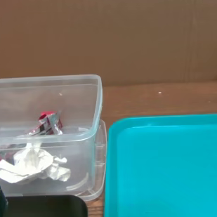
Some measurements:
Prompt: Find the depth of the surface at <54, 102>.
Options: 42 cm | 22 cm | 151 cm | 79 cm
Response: 42 cm

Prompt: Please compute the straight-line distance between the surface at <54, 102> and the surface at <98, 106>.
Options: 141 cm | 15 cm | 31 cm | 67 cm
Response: 15 cm

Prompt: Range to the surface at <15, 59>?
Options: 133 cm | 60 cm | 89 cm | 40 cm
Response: 60 cm

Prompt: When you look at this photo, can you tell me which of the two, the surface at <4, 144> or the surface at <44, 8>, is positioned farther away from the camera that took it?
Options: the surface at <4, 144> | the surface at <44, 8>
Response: the surface at <44, 8>

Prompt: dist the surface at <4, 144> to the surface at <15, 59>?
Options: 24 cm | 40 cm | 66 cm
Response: 40 cm

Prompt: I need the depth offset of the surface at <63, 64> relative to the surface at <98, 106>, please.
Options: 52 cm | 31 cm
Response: 31 cm

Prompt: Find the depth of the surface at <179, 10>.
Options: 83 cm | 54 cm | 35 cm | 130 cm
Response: 54 cm

